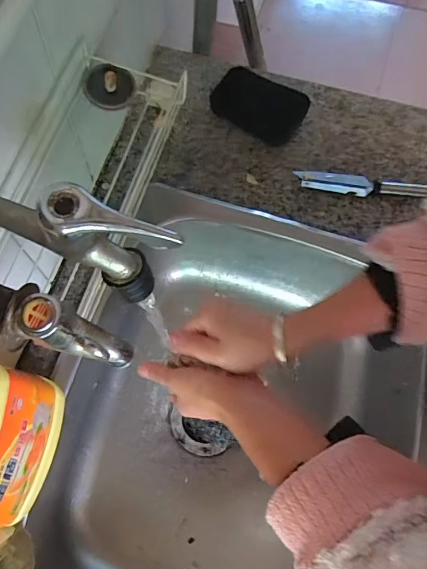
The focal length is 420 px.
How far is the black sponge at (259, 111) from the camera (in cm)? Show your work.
Edge pixels: (216, 84), (300, 126)
True size ≈ 13.2 cm
Size in pixels = √((300 − 216)² + (126 − 84)²) = 94 px
Depth = focal length × true size / size in pixels = 420 × 13.2 / 94 = 59.0 cm
